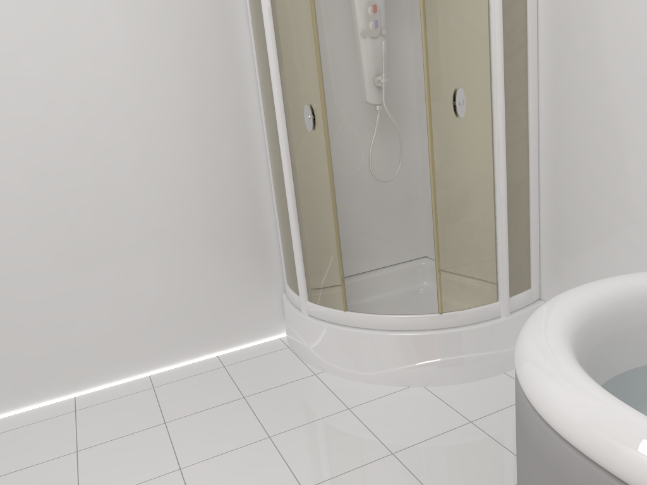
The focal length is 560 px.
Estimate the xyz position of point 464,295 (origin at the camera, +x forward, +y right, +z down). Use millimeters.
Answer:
(2241, 562, 214)

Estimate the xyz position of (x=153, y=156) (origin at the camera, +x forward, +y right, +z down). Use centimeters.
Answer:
(250, -76, -38)

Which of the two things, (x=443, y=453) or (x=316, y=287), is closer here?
(x=443, y=453)

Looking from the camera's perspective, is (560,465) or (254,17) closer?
(560,465)

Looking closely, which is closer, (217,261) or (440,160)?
(440,160)

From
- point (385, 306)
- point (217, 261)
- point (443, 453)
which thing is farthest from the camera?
point (385, 306)

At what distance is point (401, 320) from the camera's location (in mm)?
2274

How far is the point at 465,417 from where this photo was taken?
6.80 feet

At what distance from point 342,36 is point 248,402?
177 cm

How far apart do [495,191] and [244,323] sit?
140 cm

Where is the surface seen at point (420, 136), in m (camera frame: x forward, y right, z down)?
(3.00, 0.52, -0.57)

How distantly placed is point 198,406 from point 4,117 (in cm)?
141

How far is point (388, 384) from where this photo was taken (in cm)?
235

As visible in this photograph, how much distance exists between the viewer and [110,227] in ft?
8.16

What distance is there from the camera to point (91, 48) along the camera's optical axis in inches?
91.2

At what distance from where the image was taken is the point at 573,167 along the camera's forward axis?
2.13 meters

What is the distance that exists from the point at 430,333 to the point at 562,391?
1.22 m

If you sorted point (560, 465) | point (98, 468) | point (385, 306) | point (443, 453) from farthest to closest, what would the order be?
point (385, 306)
point (98, 468)
point (443, 453)
point (560, 465)

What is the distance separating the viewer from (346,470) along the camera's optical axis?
1.86 m

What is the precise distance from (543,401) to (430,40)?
4.49 ft

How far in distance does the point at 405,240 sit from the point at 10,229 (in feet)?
6.33

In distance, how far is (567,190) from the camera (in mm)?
2184

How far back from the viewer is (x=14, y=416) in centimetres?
245
